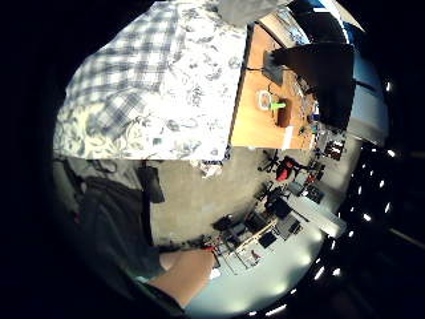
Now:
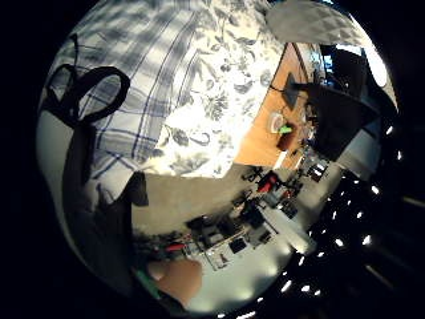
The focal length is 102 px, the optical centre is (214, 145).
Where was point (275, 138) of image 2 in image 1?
[270, 116]
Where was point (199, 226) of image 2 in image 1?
[227, 226]
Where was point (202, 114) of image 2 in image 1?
[184, 104]
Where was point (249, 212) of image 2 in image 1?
[273, 203]
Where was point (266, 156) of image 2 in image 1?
[265, 135]
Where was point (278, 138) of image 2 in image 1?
[275, 116]
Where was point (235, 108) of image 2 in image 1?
[212, 93]
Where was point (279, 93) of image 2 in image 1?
[259, 72]
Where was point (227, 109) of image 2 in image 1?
[205, 96]
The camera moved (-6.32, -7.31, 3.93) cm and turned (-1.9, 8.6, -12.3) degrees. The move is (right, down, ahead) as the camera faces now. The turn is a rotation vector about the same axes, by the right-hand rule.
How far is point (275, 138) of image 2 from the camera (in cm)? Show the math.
Match in image 1: (270, 116)
Lens distortion: too large to triangulate
Depth ≈ 47.5 cm
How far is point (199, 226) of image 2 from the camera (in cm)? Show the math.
Match in image 1: (227, 226)
Lens distortion: too large to triangulate
Depth ≈ 164.0 cm
